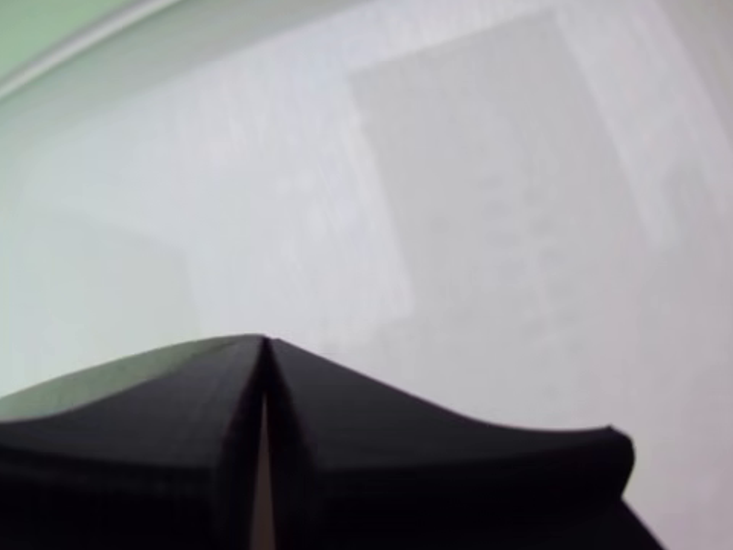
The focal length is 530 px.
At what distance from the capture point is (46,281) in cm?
65.7

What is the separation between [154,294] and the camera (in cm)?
62.6

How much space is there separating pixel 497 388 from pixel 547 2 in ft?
1.555

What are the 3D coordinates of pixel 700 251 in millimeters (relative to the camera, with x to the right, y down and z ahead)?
(398, -14, 530)

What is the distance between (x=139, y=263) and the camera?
63.3cm

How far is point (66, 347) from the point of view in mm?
641

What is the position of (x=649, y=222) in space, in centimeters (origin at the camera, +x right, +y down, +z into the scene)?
(33.2, -5.0, 54.4)

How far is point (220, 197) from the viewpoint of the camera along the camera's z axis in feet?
2.049

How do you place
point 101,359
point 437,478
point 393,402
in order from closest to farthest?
1. point 437,478
2. point 393,402
3. point 101,359

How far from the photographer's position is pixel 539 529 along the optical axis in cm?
4.4

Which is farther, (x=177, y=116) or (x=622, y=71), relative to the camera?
(x=177, y=116)

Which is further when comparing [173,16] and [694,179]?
[173,16]

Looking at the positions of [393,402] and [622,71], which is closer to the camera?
[393,402]

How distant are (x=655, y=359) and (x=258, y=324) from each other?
0.463 metres

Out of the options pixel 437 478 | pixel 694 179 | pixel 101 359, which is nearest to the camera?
pixel 437 478

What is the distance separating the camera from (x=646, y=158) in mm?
551

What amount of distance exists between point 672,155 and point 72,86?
859mm

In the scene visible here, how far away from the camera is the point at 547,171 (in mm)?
568

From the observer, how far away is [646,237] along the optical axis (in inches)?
21.37

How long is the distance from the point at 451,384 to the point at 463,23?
1.411 ft

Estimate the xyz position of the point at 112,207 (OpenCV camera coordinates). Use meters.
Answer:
(-0.343, -0.089, 0.649)

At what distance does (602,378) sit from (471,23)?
447mm

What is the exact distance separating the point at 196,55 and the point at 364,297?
0.406m
